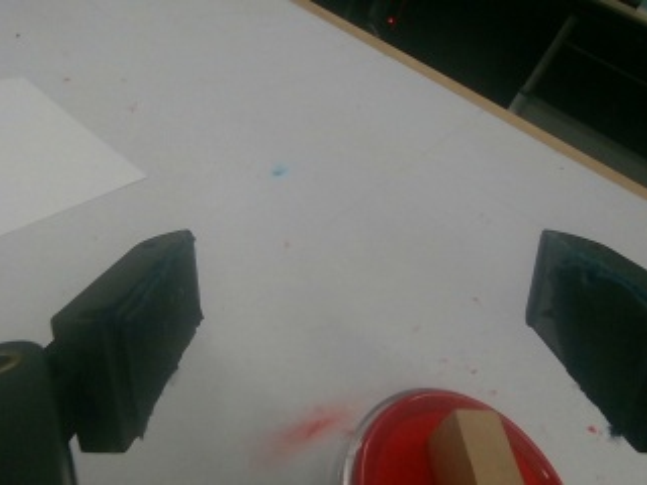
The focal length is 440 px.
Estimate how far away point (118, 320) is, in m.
0.066
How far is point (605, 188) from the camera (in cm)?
38.6
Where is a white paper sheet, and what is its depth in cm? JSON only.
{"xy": [3, 162], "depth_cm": 19.9}
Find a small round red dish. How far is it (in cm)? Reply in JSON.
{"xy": [387, 459], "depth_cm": 14.0}
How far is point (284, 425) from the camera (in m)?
0.152
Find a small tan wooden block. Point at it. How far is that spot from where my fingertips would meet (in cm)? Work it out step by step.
Where the fingertips would meet: at (363, 267), depth ≈ 11.2 cm
Small tan wooden block: at (474, 459), depth ≈ 12.3 cm
Forward = object depth − fingertip depth = 12.3 − 11.2 = 1.1 cm
Right of the fingertips ≈ 3.2 cm
Down from the fingertips ≈ 5.5 cm
Total distance = √(forward² + right² + down²) = √(1.1² + 3.2² + 5.5²) = 6.5 cm
